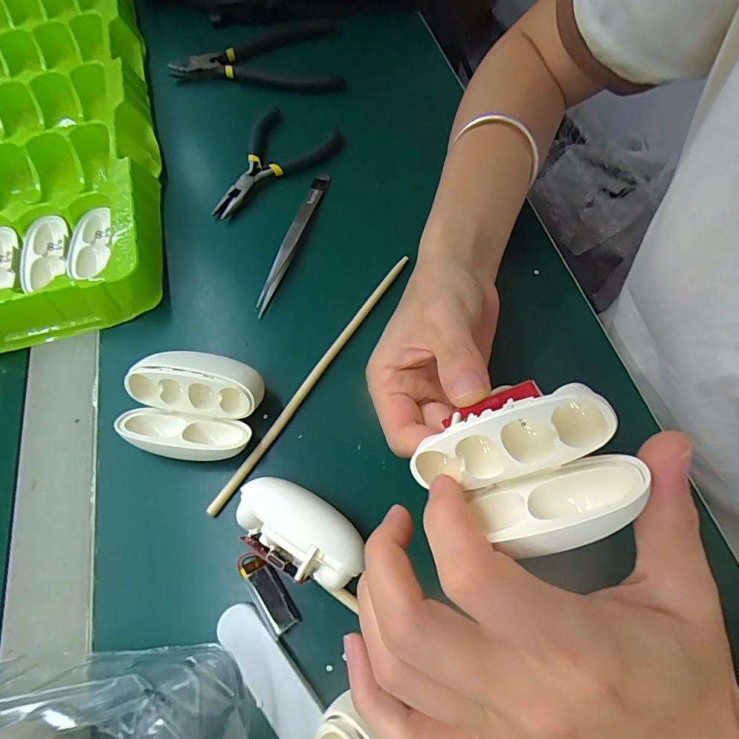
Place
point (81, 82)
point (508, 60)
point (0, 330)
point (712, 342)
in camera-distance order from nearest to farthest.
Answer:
point (712, 342) < point (0, 330) < point (508, 60) < point (81, 82)

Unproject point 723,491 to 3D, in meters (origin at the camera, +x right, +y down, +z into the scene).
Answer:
(0.210, 0.073, 0.256)

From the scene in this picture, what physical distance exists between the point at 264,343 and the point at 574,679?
21.3 centimetres

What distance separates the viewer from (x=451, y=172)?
0.27 m

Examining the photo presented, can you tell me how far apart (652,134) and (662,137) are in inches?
0.94

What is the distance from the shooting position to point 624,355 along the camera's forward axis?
0.907ft

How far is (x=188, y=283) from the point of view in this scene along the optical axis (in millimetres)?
280

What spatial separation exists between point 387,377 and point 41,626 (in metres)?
0.20

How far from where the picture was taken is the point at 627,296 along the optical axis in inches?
10.25

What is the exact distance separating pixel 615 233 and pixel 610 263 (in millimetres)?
64

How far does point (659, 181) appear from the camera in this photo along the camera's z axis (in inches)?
35.24

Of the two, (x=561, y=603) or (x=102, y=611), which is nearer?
(x=561, y=603)

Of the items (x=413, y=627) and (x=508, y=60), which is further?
(x=508, y=60)

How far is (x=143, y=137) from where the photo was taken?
0.33 metres

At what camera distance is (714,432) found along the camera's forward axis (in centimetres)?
23.7

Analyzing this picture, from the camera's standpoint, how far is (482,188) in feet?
0.84

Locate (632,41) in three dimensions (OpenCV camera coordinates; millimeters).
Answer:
(133, -166, 218)

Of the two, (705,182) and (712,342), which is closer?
(705,182)

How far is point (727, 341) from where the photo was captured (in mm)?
203

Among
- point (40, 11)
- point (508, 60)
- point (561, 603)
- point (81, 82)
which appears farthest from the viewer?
point (40, 11)

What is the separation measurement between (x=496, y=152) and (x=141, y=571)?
1.000 ft

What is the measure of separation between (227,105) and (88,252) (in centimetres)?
21.6

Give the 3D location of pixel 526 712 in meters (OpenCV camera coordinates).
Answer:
(0.042, 0.092, 0.115)
